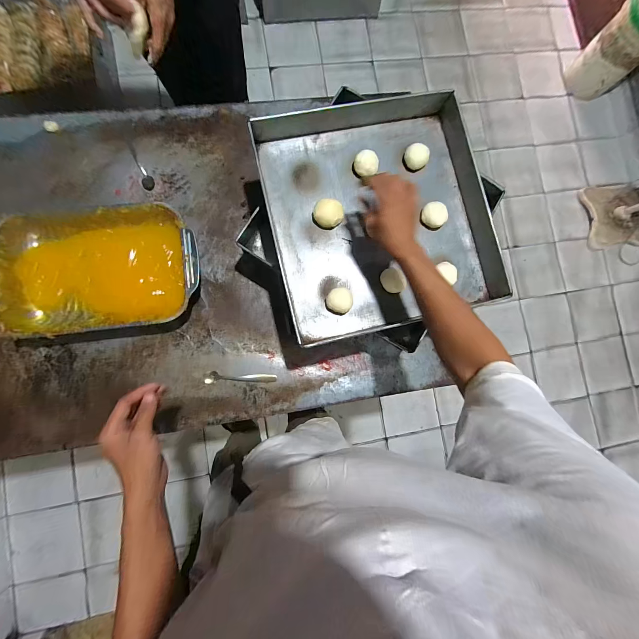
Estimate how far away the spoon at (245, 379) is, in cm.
65.4
